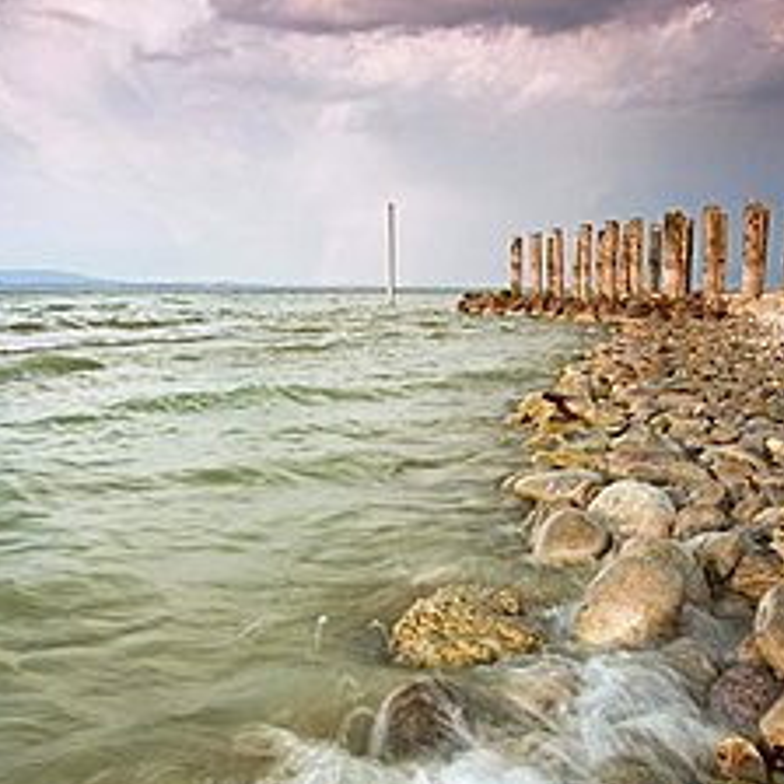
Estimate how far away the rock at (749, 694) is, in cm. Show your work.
Endpoints: (759, 664), (723, 729)
Physical size: about 29.4 cm
Size in the image = sqrt((759 - 723)^2 + (729 - 664)^2) = 74 px
Focal length: about 850 px
Distance = focal length * physical size / size in the image = 850 * 29.4 / 74 = 337.7 cm
